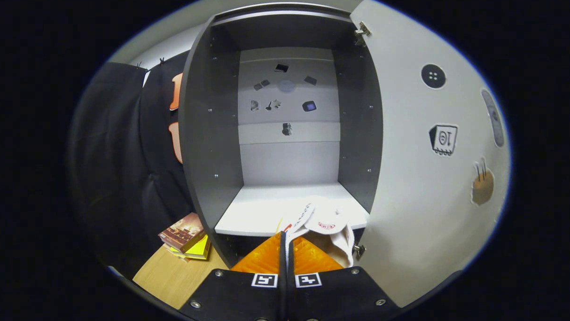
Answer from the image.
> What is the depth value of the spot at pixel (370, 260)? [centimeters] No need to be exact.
Around 22 cm.
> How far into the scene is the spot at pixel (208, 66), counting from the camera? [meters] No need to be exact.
Around 0.24 m.
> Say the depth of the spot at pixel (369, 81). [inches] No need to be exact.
Around 10 in.
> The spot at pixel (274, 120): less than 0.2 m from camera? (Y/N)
N.
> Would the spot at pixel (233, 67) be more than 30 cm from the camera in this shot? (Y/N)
Y.
